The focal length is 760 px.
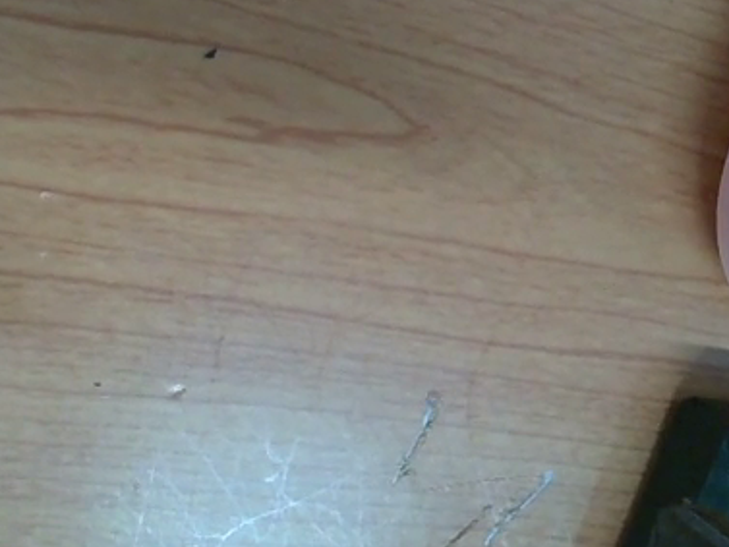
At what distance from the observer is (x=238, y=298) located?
12.9 cm

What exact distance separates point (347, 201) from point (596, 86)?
0.159ft

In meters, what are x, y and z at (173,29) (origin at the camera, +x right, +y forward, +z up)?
(-0.029, 0.113, 0.037)

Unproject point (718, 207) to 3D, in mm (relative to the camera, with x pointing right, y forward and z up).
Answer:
(64, 142, 12)

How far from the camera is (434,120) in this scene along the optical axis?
0.129m

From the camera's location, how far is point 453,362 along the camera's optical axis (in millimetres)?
144

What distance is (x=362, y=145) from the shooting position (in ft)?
0.417

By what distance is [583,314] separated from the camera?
0.490ft

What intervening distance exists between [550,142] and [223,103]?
58mm

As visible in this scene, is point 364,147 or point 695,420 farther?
point 695,420

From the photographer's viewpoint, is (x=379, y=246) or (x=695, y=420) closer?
(x=379, y=246)

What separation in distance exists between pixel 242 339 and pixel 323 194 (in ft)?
0.095

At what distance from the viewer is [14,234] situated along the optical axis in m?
0.115

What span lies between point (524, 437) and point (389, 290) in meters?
0.044

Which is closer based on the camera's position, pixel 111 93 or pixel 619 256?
pixel 111 93

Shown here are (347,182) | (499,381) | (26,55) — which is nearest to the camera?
(26,55)

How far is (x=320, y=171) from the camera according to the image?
12.6 centimetres

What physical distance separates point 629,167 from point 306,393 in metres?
0.072

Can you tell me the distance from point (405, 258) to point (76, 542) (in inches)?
3.11

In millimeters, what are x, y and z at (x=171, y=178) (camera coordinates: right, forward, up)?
(-31, 120, 15)

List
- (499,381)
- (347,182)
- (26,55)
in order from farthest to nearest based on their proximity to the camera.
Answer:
(499,381) > (347,182) > (26,55)

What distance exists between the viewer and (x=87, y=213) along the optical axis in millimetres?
117

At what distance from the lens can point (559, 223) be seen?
5.59 inches
